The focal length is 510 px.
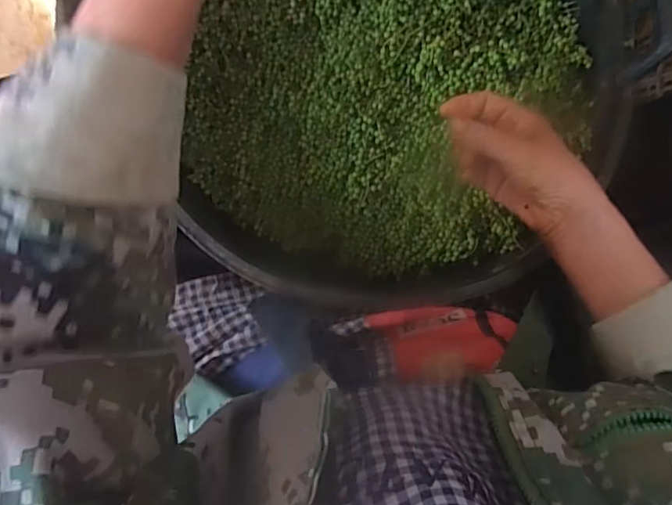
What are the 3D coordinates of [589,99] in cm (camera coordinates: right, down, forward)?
(24.5, -14.7, 45.8)

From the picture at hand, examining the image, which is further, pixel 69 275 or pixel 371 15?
pixel 371 15

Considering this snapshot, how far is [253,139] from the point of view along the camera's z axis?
48.6 centimetres

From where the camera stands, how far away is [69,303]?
0.722 ft

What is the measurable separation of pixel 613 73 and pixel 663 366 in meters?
0.262

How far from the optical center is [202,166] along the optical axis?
48.0 cm

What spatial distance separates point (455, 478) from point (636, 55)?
384 mm

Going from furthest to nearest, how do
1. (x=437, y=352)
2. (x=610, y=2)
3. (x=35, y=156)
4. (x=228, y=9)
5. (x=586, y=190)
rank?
(x=228, y=9) → (x=610, y=2) → (x=437, y=352) → (x=586, y=190) → (x=35, y=156)

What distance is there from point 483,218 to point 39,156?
0.347 meters

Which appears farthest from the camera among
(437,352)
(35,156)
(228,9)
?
(228,9)

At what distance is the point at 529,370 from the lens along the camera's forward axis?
1.232ft

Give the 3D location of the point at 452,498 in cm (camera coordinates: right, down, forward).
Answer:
(4.5, 9.3, 20.1)

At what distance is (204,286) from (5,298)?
220mm

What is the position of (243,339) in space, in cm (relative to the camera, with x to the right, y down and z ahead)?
(-7.1, 6.7, 42.1)

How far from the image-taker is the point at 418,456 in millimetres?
229

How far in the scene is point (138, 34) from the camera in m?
0.206

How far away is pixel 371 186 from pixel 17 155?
31.0cm

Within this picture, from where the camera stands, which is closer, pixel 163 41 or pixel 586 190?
pixel 163 41

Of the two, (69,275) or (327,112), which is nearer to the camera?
(69,275)

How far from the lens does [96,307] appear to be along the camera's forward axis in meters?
0.230

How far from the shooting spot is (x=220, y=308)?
17.31 inches

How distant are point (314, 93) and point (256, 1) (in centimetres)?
10.8

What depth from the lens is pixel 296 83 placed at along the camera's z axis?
0.487 m
